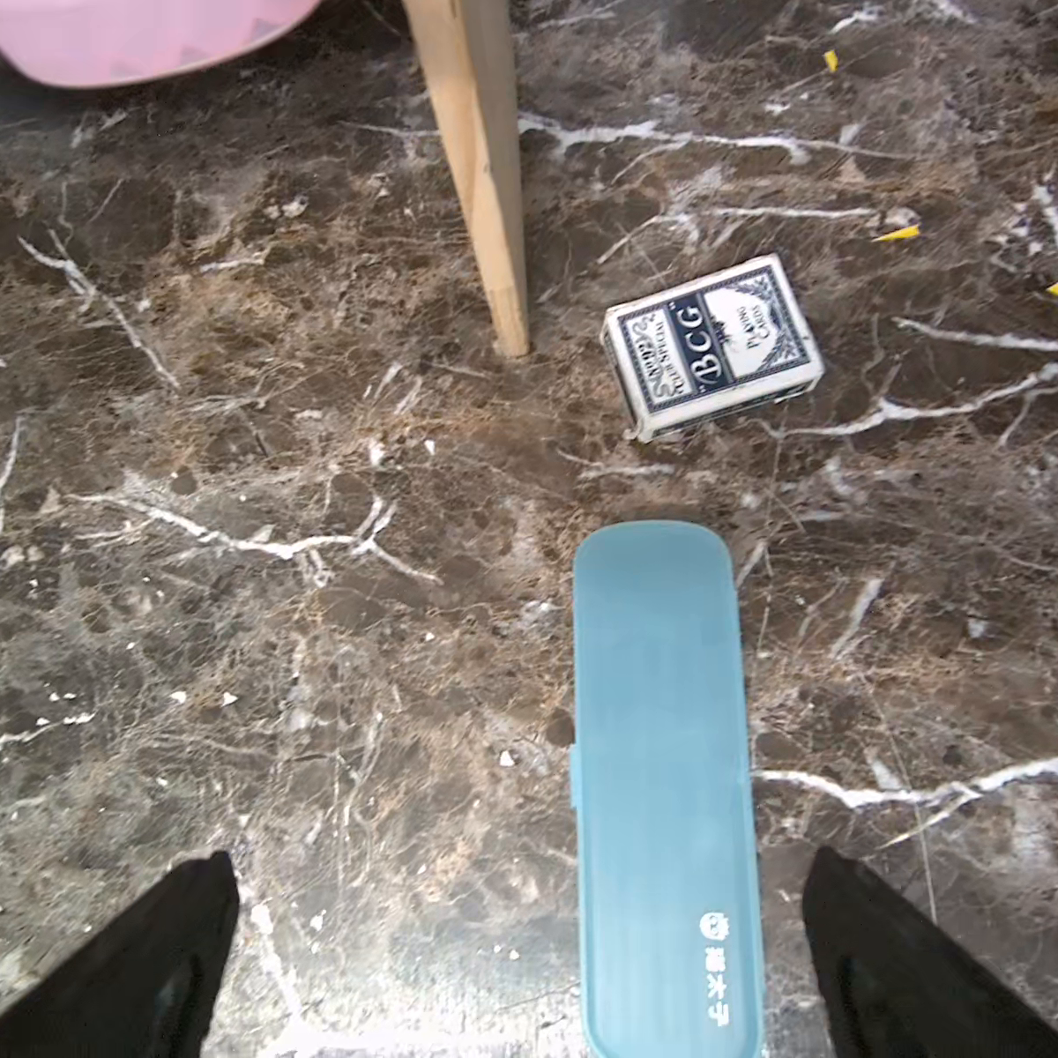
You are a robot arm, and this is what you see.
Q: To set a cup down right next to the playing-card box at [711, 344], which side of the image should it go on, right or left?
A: right
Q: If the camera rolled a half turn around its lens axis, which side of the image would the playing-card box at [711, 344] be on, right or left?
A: left
